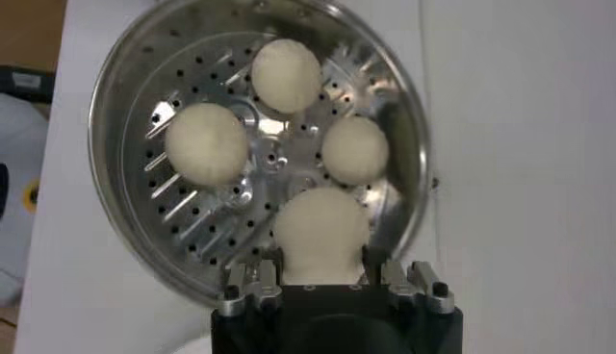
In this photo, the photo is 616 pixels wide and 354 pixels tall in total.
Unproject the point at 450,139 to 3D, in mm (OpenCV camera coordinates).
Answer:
(268, -82, 604)

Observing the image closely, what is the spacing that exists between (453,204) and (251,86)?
435mm

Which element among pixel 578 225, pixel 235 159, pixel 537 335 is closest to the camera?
pixel 235 159

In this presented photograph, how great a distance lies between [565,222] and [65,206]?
89.0 cm

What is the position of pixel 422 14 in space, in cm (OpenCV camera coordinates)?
(23.0, -34.5, 64.7)

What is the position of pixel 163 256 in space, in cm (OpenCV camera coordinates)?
(-13.1, 6.5, 28.1)

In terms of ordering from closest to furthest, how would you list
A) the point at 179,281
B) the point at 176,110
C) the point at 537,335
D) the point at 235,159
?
the point at 179,281
the point at 235,159
the point at 176,110
the point at 537,335

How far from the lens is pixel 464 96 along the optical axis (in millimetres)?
631

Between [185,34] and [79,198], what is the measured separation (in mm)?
258

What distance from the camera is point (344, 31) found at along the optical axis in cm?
32.8

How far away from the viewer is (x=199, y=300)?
0.247m

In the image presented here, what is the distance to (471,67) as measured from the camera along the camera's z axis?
641 mm

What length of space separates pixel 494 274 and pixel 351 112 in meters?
0.445

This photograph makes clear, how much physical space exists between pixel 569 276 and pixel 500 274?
0.605ft

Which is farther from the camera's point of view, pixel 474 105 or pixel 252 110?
pixel 474 105

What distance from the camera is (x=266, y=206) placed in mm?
329

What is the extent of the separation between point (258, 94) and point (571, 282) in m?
0.729

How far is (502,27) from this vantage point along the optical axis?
0.695 meters

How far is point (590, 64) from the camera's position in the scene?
2.547 ft

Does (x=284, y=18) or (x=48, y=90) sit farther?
(x=48, y=90)

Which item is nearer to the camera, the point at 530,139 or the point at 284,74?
the point at 284,74

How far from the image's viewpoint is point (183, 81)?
12.66 inches

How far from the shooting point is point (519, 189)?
646 millimetres
